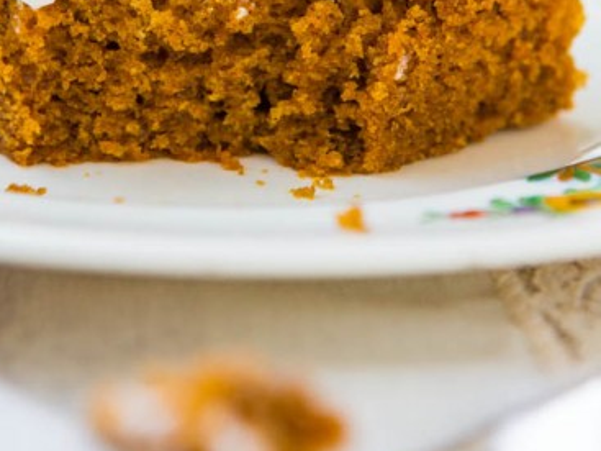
If I'm looking through this camera, how far away is the blurred cake piece in foreground? [cm] Roughly is fine. Say it as you would aloud. twenty-two centimetres
